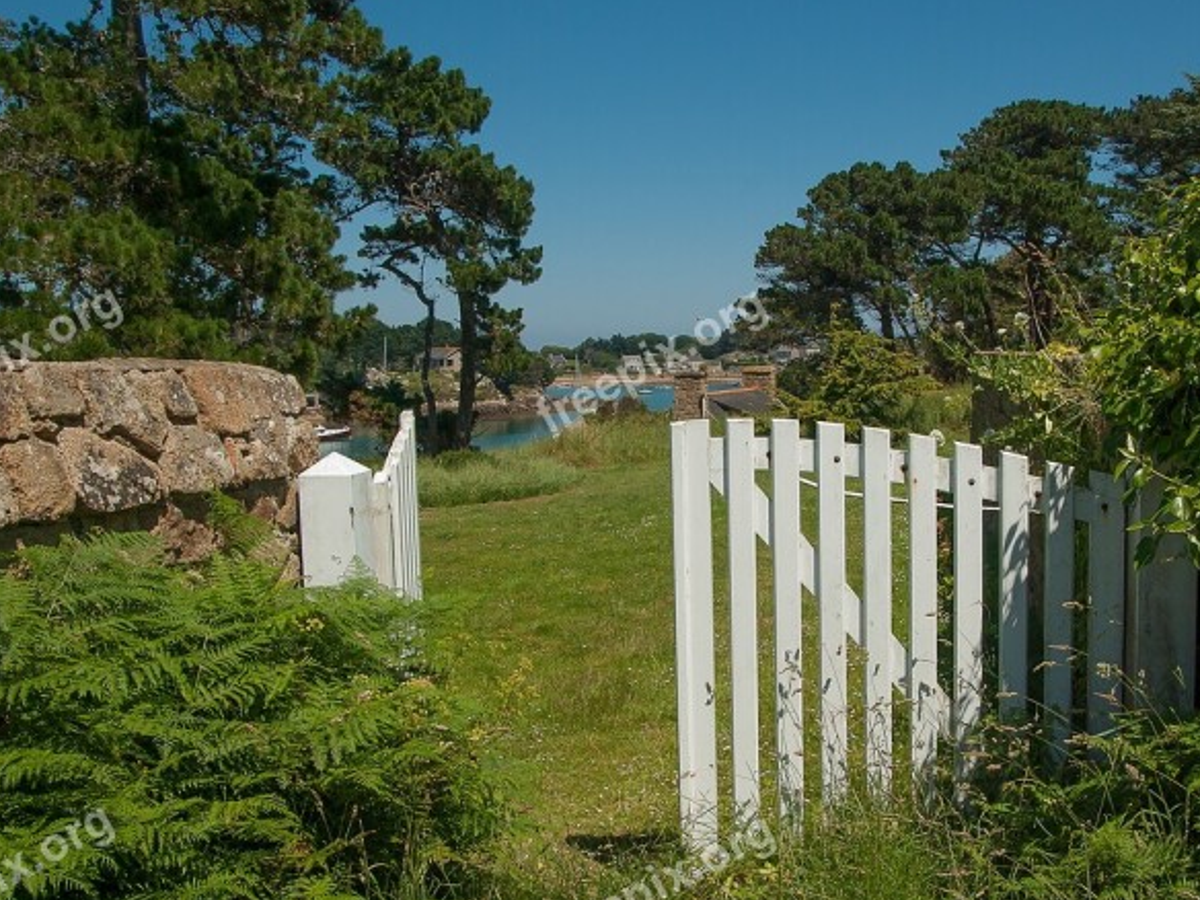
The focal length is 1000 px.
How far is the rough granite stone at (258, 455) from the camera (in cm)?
394.9
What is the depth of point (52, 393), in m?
2.953
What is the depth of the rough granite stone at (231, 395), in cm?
378.1
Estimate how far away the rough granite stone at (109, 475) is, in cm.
308.2
